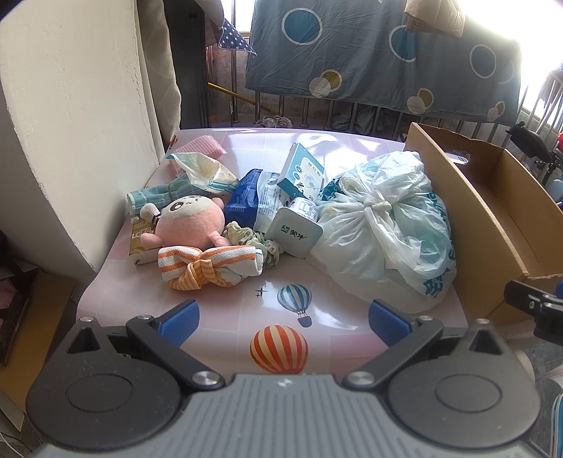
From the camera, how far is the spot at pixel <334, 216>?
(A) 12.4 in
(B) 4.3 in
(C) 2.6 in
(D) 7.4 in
A

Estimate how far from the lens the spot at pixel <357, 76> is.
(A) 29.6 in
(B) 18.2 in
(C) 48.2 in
C

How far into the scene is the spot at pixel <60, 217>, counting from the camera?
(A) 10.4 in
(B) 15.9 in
A

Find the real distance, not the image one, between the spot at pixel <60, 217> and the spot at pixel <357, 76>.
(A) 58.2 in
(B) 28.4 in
A

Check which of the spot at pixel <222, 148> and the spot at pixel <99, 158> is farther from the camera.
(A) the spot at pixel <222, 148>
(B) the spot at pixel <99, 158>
A

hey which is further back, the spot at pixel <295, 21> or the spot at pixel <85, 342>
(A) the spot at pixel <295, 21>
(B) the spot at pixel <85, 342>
A

